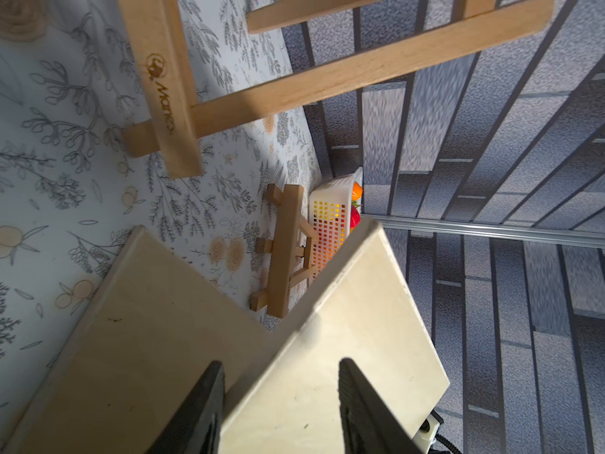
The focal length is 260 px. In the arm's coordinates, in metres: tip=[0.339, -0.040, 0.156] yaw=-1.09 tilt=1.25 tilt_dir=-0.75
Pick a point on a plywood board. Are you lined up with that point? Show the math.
Plywood board: at (159, 324)
Spot straight below the gripper: (47, 312)
Error right in the picture ≈ 0.070 m
Error up in the picture ≈ -0.040 m
Picture right, in the arm's axes = (cos(yaw), sin(yaw)) = (cos(-1.09), sin(-1.09)) = (0.462, -0.887)
Picture up, in the arm's axes = (-sin(yaw), cos(yaw)) = (0.887, 0.462)
Move = error right * picture right + error up * picture up = 0.070 * (0.462, -0.887) + (-0.040) * (0.887, 0.462) = (-0.003, -0.081) m
Target = tip + move = (0.339, -0.040) + (-0.003, -0.081) = (0.336, -0.121) m
Distance to move = sqrt((-0.003)^2 + (-0.081)^2) = 0.081 m
Lined up (within 0.02 m)? 0.081 >= 0.02, so no
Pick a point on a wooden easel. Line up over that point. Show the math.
Wooden easel: at (482, 27)
Spot straight below the gripper: (47, 312)
Error right in the picture ≈ 0.118 m
Error up in the picture ≈ 0.152 m
Picture right, in the arm's axes = (cos(yaw), sin(yaw)) = (cos(-1.09), sin(-1.09)) = (0.462, -0.887)
Picture up, in the arm's axes = (-sin(yaw), cos(yaw)) = (0.887, 0.462)
Move = error right * picture right + error up * picture up = 0.118 * (0.462, -0.887) + 0.152 * (0.887, 0.462) = (0.189, -0.034) m
Target = tip + move = (0.339, -0.040) + (0.189, -0.034) = (0.528, -0.074) m
Distance to move = sqrt(0.189^2 + (-0.034)^2) = 0.192 m
Already lined up (within 0.02 m)? 0.192 >= 0.02, so no
